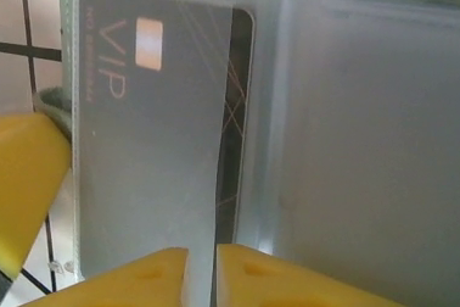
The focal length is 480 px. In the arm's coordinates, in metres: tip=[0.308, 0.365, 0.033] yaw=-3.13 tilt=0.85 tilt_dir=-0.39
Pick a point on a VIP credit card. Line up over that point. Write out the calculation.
VIP credit card: at (152, 149)
Spot straight below the gripper: (239, 251)
Error right in the picture ≈ -0.025 m
Error up in the picture ≈ 0.018 m
Picture right, in the arm's axes = (cos(yaw), sin(yaw)) = (cos(-3.13), sin(-3.13)) = (-1.000, -0.012)
Picture up, in the arm's axes = (-sin(yaw), cos(yaw)) = (0.012, -1.000)
Move = error right × picture right + error up × picture up = -0.025 × (-1.000, -0.012) + 0.018 × (0.012, -1.000) = (0.025, -0.018) m
Goal = tip + move = (0.308, 0.365) + (0.025, -0.018) = (0.333, 0.347) m
Length of the move = √(0.025² + (-0.018)²) = 0.031 m
Lined up before the move (within 0.02 m)? 0.031 ≥ 0.02, so no
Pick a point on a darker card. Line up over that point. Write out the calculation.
Darker card: at (230, 149)
Spot straight below the gripper: (239, 251)
Error right in the picture ≈ -0.002 m
Error up in the picture ≈ 0.022 m
Picture right, in the arm's axes = (cos(yaw), sin(yaw)) = (cos(-3.13), sin(-3.13)) = (-1.000, -0.012)
Picture up, in the arm's axes = (-sin(yaw), cos(yaw)) = (0.012, -1.000)
Move = error right × picture right + error up × picture up = -0.002 × (-1.000, -0.012) + 0.022 × (0.012, -1.000) = (0.002, -0.022) m
Goal = tip + move = (0.308, 0.365) + (0.002, -0.022) = (0.310, 0.343) m
Length of the move = √(0.002² + (-0.022)²) = 0.022 m
Lined up before the move (within 0.02 m)? 0.022 ≥ 0.02, so no
